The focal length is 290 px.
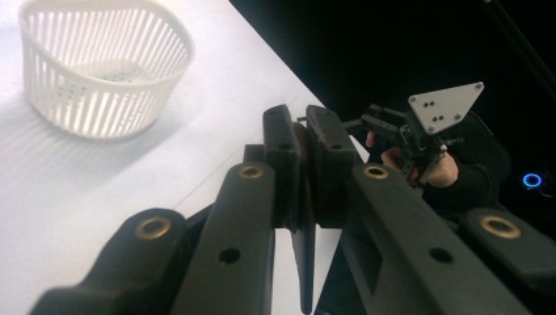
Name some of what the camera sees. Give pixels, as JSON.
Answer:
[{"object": "basket", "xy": [104, 79]}, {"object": "comb", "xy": [304, 261]}]

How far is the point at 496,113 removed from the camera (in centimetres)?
111.4

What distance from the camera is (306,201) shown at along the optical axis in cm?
9.4

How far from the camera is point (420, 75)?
104.9 centimetres

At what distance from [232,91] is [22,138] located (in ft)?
0.87

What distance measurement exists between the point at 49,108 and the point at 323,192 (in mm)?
263

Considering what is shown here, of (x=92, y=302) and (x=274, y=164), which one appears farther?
(x=274, y=164)

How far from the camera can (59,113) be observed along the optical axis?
0.24 m

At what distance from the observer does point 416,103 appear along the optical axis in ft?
1.06

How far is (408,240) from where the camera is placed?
0.06 metres

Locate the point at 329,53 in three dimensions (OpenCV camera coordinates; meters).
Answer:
(0.186, -0.377, 1.024)

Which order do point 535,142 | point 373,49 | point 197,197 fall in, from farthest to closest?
point 535,142 → point 373,49 → point 197,197

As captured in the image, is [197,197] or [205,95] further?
[205,95]

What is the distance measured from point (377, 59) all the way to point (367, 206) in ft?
3.52

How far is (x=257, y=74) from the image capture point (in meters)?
0.51

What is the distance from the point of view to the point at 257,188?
0.08 meters

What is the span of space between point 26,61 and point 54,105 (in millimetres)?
36

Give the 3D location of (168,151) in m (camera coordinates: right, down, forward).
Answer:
(-0.124, -0.007, 0.321)
